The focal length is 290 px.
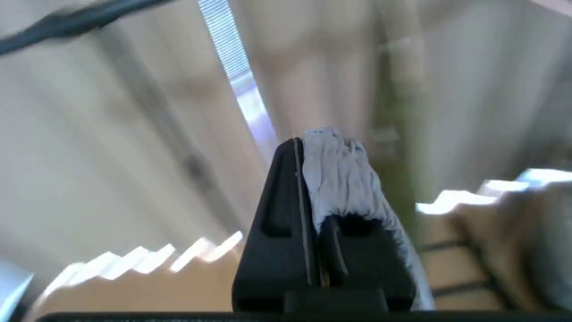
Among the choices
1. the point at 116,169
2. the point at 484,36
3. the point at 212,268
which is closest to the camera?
the point at 484,36

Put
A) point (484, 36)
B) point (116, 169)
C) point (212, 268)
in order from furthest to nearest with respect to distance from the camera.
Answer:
point (212, 268) > point (116, 169) > point (484, 36)

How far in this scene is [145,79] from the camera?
0.660m

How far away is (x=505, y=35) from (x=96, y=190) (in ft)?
4.006

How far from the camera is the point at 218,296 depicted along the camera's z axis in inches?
47.40

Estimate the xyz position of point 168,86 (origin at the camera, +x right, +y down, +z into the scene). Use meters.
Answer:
(-0.267, -0.177, 0.680)

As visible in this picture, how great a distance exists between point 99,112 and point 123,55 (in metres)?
0.203

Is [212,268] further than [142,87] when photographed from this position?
Yes

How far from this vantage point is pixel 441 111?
78.0 cm

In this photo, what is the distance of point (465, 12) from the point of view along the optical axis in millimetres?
587

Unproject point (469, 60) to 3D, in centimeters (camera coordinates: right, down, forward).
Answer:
(44.4, -23.9, 67.2)

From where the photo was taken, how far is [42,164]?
2.776 ft

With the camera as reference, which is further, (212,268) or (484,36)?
(212,268)

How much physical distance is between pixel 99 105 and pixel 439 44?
816mm

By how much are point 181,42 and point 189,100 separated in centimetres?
15.1

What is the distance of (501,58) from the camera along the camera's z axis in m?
0.671

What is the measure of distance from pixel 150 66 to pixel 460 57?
2.332ft

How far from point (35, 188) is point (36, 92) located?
0.393 meters

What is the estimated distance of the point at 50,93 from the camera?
693 mm

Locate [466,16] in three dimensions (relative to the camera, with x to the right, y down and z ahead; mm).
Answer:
(387, -302, 592)

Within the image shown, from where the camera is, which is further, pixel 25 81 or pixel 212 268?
pixel 212 268

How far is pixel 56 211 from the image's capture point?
3.308 ft

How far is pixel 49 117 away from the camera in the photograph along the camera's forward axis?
0.743 m
